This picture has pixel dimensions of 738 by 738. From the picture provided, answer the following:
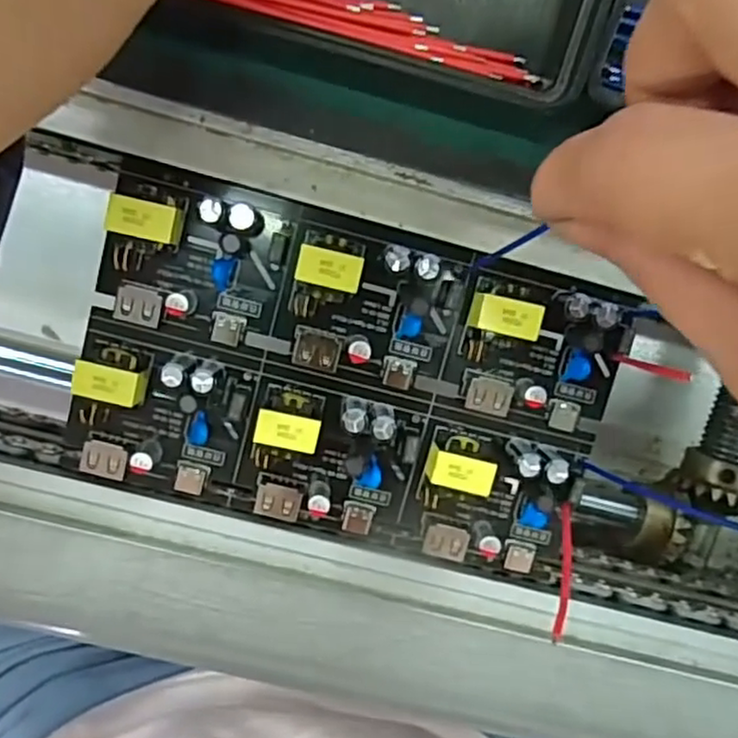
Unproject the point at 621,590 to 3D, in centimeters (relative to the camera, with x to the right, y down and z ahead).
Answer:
(8.1, 7.2, 22.1)

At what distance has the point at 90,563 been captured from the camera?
191 millimetres

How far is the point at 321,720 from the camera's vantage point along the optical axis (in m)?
0.30

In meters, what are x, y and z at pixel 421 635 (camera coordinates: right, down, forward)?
(0.015, 0.080, 0.202)

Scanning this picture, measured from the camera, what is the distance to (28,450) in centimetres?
20.0

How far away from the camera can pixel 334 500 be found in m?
0.21

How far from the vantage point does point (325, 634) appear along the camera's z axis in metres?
0.20

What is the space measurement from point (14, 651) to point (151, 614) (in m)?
0.23

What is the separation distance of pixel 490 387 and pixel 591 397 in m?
0.03

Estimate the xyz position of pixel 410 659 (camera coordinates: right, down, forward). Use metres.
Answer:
(0.012, 0.088, 0.203)

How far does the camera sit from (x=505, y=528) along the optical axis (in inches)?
8.31

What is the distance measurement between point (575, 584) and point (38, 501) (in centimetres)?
16.7

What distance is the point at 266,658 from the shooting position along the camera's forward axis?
19.8cm

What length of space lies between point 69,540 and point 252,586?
2.14 inches

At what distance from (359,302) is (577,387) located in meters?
0.07

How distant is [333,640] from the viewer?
0.20m

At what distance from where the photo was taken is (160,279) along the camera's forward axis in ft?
0.63

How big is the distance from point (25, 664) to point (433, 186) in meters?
0.34
